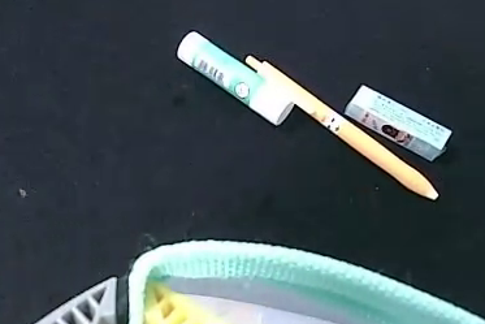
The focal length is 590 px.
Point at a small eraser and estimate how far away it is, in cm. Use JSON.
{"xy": [395, 121], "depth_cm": 29.7}
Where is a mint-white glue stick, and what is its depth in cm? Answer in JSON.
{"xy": [235, 78], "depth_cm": 30.1}
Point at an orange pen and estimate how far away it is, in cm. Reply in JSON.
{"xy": [343, 133], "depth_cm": 29.9}
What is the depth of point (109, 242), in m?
0.288
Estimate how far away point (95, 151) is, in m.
0.299
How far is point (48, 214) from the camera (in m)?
0.292
